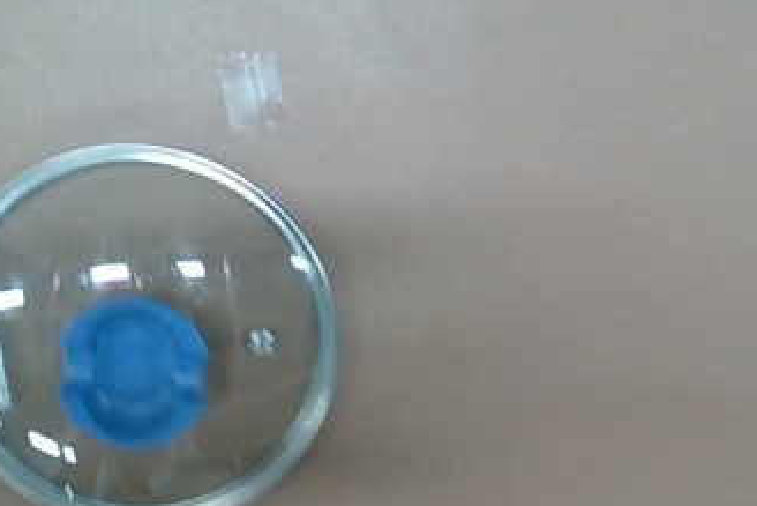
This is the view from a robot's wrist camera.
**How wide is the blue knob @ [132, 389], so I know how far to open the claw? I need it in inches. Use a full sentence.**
The width of the blue knob @ [132, 389] is 2.3 in.

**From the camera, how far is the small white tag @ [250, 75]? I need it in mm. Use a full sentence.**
Along the camera's viewing axis, the small white tag @ [250, 75] is 375 mm out.

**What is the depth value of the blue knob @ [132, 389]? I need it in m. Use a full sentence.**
From the viewpoint of this photo, the blue knob @ [132, 389] is 0.380 m away.

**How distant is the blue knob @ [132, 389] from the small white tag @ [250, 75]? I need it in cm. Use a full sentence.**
The distance from the small white tag @ [250, 75] to the blue knob @ [132, 389] is 14.1 cm.

